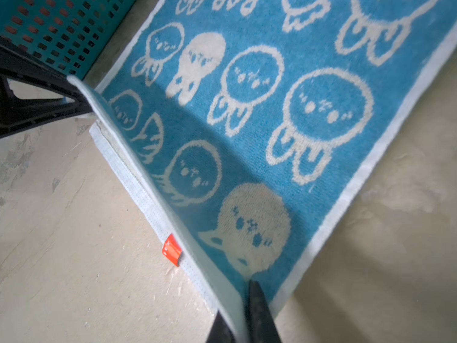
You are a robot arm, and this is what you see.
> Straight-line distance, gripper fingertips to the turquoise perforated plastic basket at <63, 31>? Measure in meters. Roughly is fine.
0.32
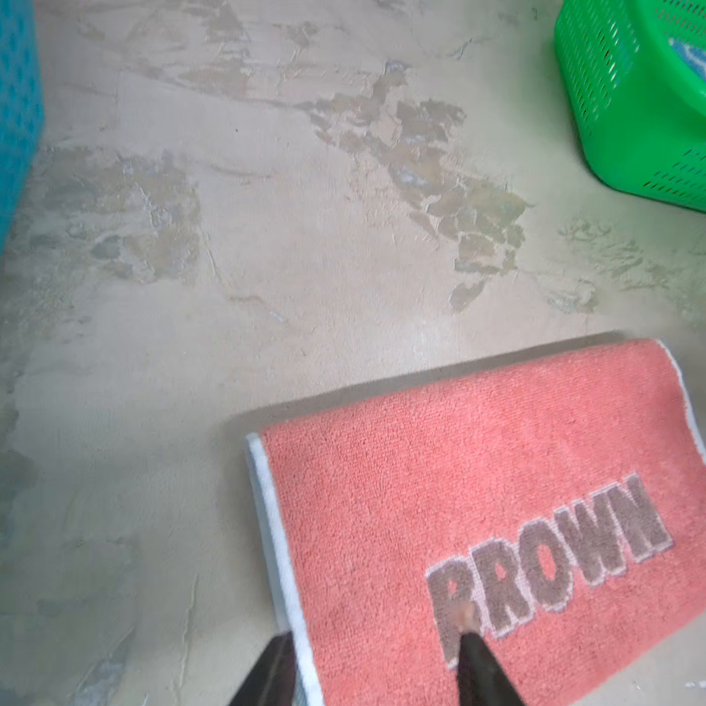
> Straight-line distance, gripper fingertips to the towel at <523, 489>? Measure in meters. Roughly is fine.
0.15
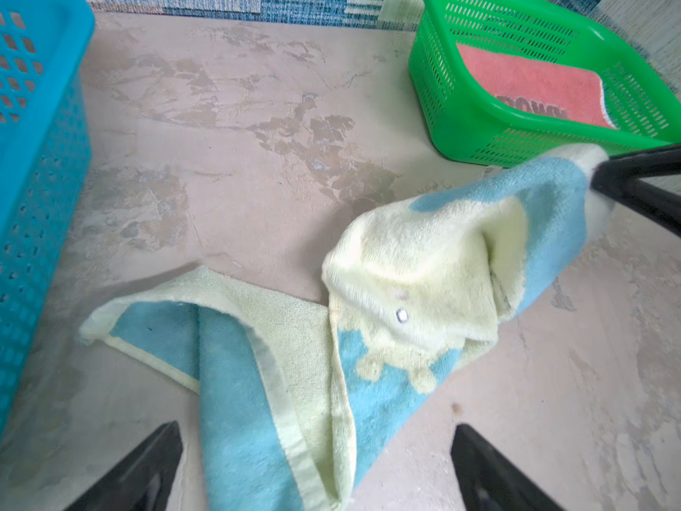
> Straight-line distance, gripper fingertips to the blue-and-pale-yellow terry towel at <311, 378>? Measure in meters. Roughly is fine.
0.13
